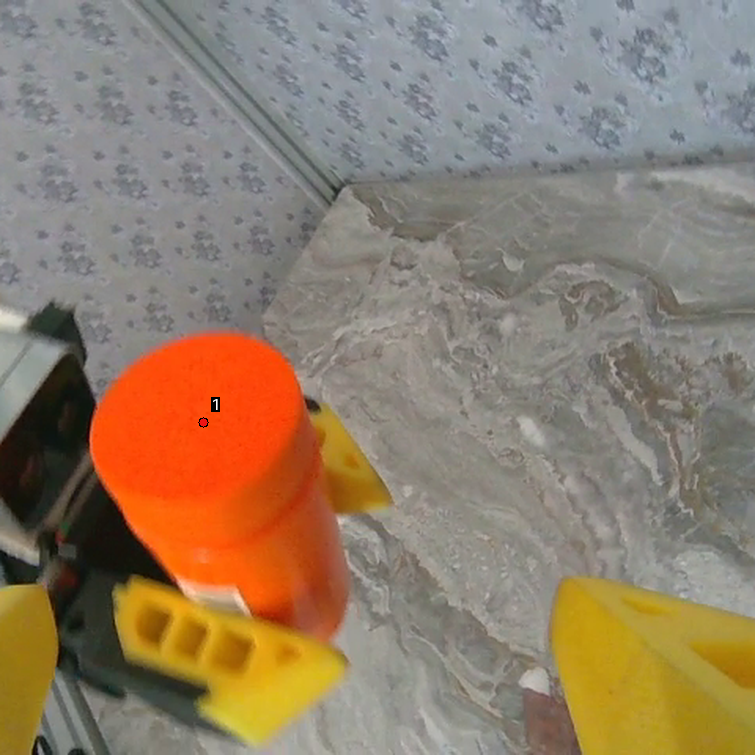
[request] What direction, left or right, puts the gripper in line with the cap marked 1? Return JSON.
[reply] {"estimate": "left"}
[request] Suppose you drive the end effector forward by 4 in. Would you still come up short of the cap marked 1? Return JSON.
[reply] {"estimate": false}
